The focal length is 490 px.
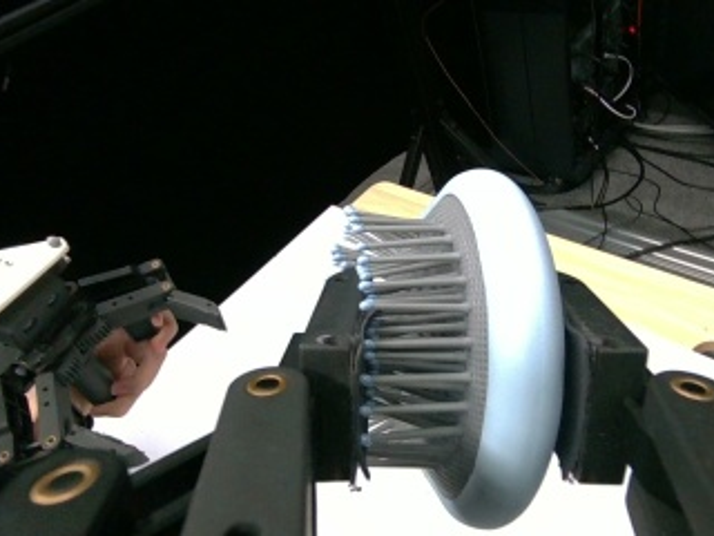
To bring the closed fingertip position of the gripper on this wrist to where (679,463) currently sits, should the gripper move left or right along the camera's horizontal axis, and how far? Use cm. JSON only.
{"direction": "right", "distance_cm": 2.0}

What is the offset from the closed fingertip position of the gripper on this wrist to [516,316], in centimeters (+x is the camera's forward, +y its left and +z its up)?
(-3.6, -0.6, -0.1)

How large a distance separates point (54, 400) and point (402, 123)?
155.1 cm

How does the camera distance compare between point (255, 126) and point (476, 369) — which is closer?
point (476, 369)

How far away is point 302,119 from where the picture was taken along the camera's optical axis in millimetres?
1415

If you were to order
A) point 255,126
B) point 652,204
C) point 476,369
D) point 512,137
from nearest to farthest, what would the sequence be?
point 476,369, point 255,126, point 652,204, point 512,137

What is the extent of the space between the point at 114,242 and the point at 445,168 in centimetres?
103.1

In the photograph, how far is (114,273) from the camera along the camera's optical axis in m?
0.351

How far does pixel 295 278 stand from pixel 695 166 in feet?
4.761

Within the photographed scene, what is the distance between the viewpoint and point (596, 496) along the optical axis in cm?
37.0

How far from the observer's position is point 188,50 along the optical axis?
115.2 centimetres

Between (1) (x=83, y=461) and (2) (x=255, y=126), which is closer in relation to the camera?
(1) (x=83, y=461)

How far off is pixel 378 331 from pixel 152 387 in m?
0.624

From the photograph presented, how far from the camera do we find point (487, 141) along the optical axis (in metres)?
1.615

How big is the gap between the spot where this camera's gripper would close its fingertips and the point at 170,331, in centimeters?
30.9

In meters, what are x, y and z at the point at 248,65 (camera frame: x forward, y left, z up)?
(1.259, 0.271, 0.514)

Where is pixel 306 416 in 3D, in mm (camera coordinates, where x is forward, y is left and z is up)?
(64, 6, -19)

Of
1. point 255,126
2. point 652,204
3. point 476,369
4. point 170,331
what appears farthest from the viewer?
point 652,204

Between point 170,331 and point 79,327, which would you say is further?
point 170,331

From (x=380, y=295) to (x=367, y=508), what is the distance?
40.3cm

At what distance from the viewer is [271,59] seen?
1291mm

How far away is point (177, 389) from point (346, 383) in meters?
0.601

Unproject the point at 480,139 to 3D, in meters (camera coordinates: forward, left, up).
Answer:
(1.624, -0.425, 0.438)

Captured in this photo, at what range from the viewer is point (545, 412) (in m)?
0.074

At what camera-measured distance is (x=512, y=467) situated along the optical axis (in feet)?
0.247

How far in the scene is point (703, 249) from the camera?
1253mm

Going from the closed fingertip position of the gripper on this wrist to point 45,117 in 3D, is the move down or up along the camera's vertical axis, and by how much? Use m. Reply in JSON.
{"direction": "up", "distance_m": 0.309}
